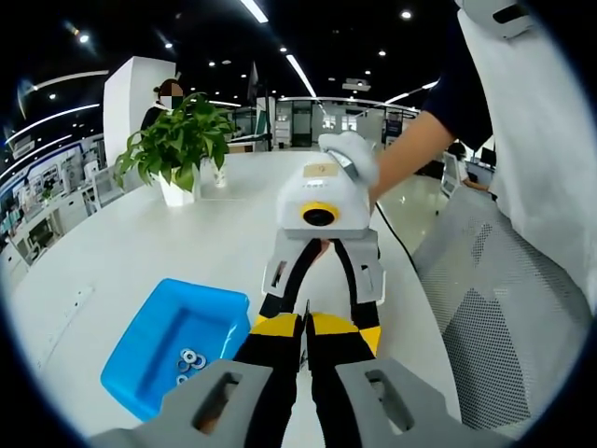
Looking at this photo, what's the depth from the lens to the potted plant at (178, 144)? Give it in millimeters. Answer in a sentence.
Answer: Seen from the camera, the potted plant at (178, 144) lies at a depth of 368mm.
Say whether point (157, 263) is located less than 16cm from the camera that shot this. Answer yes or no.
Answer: No
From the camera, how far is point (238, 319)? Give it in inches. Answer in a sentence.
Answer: Looking through the camera, point (238, 319) is about 6.6in away.
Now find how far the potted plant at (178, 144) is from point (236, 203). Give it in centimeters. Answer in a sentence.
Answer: The actual distance between point (236, 203) and the potted plant at (178, 144) is close to 24.2cm.
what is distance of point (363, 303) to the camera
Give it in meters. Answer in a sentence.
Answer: Along the camera's viewing axis, point (363, 303) is 0.149m out.
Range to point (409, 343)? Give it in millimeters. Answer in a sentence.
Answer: Measured from the camera, point (409, 343) is 174mm away.
